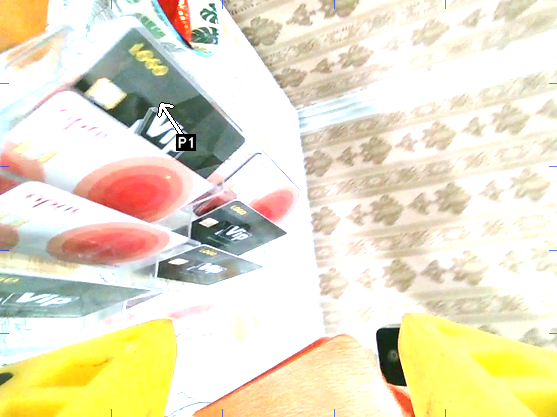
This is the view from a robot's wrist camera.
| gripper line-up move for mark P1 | 52 mm left; 49 mm up |
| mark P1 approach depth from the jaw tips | 77 mm |
